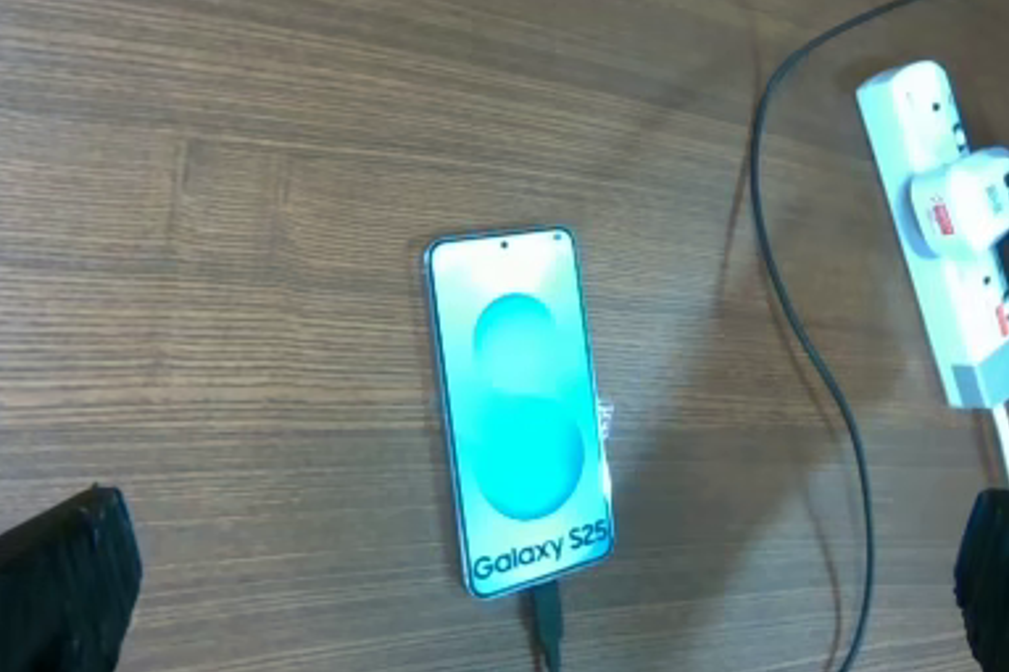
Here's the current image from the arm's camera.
Operator: At what distance from the camera does the phone seen at (512, 343) appear (cm)? Number only.
Robot: 36
Operator: How long is the phone seen at (512, 343) in actual size (cm)? Number only.
Robot: 15
